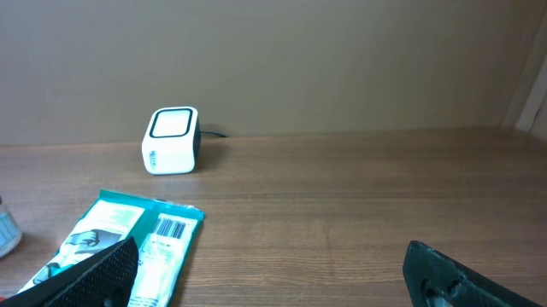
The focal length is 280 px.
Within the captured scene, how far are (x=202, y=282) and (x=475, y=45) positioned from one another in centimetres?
64.4

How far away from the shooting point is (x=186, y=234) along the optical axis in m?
0.34

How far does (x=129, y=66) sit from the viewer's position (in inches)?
22.10

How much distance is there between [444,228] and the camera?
348 mm

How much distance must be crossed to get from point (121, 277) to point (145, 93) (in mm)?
573

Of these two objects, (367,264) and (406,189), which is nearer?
(367,264)

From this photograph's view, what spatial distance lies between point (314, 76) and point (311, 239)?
1.158 feet

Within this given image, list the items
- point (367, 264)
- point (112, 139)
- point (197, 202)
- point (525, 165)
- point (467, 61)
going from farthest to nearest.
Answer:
point (112, 139) > point (467, 61) > point (525, 165) > point (197, 202) > point (367, 264)

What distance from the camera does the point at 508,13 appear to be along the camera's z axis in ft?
1.70

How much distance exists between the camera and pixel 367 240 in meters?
0.34

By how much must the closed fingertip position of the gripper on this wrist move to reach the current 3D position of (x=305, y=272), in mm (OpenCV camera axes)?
(38, 95, 204)

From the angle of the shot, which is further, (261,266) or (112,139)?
(112,139)

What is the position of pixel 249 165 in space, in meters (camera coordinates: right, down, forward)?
(-0.038, 0.025, 0.512)

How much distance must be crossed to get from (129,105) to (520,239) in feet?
2.28

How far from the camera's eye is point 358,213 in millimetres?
381

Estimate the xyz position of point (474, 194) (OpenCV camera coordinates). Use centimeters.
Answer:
(30.3, 6.2, 40.8)

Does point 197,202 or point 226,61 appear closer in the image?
point 197,202

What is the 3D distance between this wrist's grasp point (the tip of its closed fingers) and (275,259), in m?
0.24

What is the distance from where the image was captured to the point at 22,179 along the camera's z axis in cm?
50.3

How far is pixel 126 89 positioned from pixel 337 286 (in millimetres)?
552

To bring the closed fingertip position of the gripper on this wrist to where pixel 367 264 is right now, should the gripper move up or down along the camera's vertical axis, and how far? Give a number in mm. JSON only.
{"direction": "down", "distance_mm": 89}

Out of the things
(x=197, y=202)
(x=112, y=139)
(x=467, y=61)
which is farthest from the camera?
(x=112, y=139)

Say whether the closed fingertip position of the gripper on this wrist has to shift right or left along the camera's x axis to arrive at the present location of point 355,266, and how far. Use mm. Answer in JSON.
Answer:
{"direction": "right", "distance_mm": 94}

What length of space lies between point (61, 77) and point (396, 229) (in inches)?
26.87

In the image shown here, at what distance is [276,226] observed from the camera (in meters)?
0.36

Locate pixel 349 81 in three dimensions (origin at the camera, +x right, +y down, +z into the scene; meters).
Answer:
(0.165, -0.149, 0.577)

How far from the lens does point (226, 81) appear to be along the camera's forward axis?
57.7 centimetres
